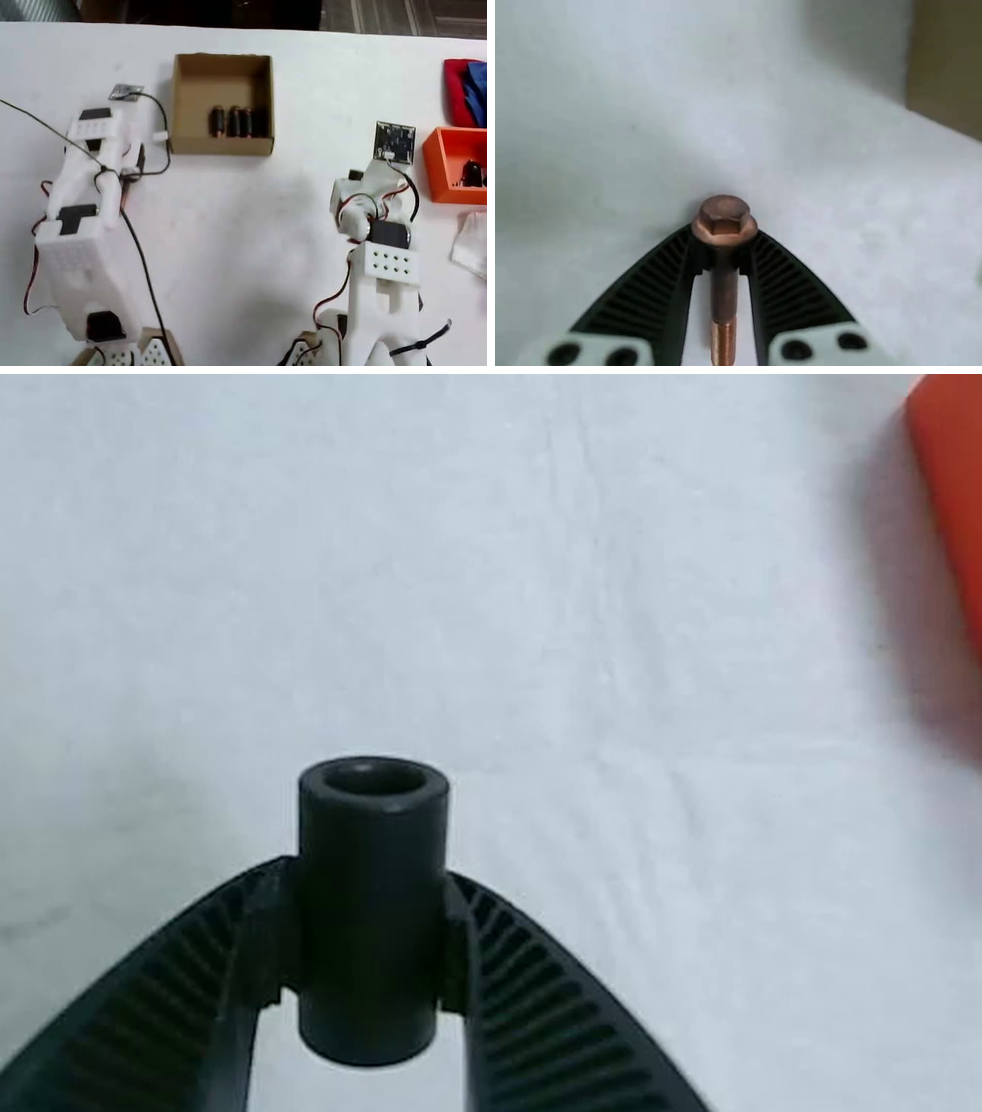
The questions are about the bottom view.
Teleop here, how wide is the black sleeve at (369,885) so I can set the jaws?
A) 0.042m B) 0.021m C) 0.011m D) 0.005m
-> B)
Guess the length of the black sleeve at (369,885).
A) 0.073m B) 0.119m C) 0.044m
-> C)
